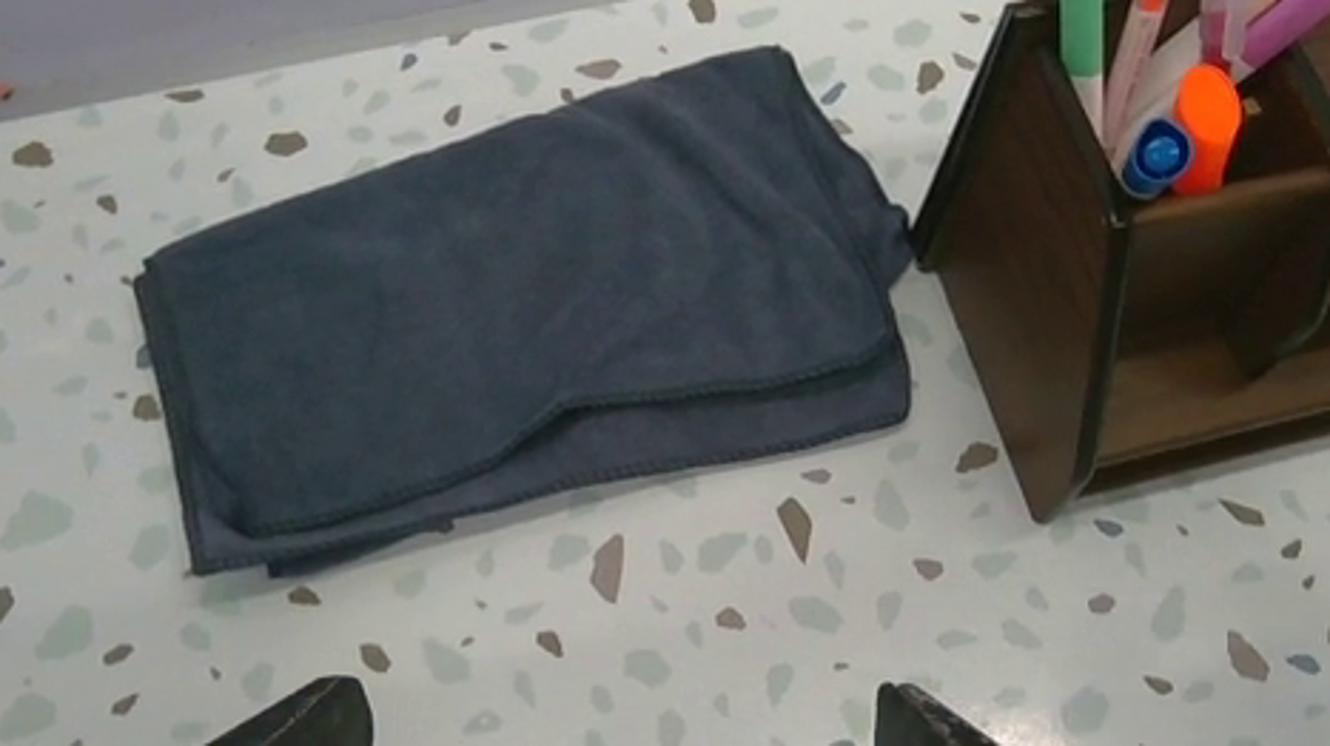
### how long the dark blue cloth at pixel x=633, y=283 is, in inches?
12.3 in

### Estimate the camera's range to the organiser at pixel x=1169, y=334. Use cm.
40.8 cm

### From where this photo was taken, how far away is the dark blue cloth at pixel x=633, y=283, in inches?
18.0 in

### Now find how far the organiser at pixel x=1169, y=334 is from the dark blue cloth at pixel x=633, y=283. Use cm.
20.8 cm

